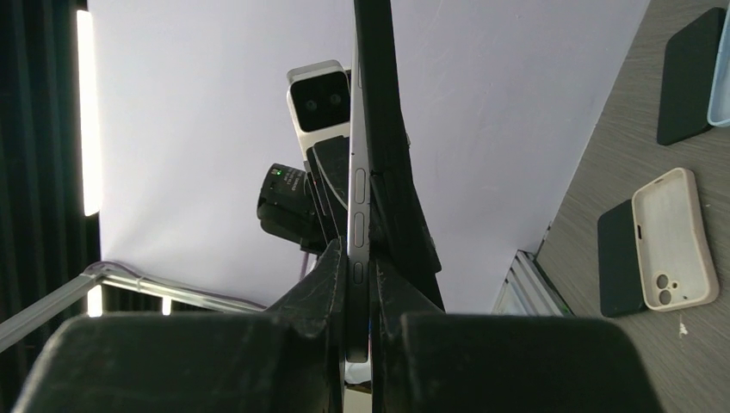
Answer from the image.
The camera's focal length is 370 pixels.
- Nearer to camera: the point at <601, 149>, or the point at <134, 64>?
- That would be the point at <601, 149>.
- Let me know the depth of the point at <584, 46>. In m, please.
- That's 0.638 m.
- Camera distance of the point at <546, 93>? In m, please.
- Approximately 0.670 m.
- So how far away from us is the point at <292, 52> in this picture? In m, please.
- It's roughly 0.681 m from the lens.
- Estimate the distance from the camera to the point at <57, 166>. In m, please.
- It's about 2.126 m away.
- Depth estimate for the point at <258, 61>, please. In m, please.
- It's roughly 0.692 m from the lens.
